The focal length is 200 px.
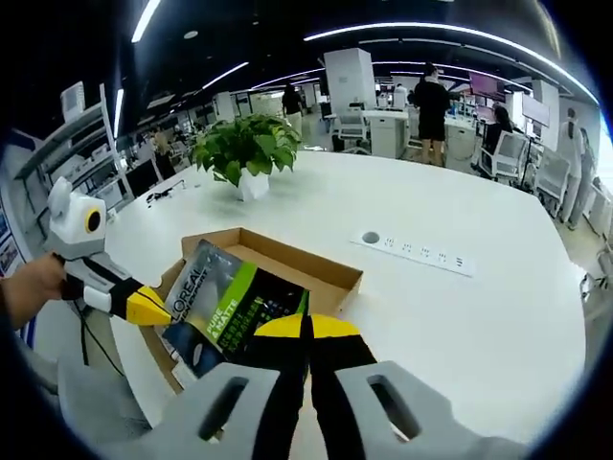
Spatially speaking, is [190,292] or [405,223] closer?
[190,292]

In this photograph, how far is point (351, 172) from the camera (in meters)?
0.780

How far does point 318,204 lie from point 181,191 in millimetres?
860

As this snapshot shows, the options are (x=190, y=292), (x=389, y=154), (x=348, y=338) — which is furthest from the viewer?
(x=389, y=154)

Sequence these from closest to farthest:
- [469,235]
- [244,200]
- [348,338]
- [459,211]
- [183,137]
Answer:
[348,338], [469,235], [459,211], [244,200], [183,137]

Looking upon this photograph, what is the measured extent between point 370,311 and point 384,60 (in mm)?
6718

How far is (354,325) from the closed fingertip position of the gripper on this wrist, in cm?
19.4

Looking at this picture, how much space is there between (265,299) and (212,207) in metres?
0.673

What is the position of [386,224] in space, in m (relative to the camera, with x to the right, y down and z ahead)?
(0.197, -0.005, 0.473)

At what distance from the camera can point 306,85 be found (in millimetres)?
4984

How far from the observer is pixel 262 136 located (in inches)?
21.16

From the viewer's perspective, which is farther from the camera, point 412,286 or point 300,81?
point 300,81

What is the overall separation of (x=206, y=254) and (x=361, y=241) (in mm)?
340

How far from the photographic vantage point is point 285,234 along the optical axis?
503 mm

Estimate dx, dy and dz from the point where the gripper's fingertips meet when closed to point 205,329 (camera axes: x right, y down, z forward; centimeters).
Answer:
(-10.0, 3.5, 1.7)

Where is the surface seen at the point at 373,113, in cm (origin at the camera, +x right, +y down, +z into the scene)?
(101.8, -174.3, 264.7)

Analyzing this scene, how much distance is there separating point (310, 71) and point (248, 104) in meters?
2.229

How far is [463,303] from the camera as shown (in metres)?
0.257

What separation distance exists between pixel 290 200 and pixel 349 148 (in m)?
3.053

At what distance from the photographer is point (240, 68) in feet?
14.212

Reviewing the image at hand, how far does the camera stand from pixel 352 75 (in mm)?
4012

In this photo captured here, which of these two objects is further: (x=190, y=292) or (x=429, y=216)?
(x=429, y=216)

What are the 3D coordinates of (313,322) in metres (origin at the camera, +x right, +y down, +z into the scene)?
(0.003, 0.049, 0.096)

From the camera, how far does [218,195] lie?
31.65 inches

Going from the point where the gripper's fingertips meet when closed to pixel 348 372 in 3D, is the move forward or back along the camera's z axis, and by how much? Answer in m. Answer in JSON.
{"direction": "back", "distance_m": 0.075}

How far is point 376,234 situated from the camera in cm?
45.0

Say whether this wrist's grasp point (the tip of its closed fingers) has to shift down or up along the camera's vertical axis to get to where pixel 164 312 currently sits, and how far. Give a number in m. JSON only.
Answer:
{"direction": "down", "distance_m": 0.028}
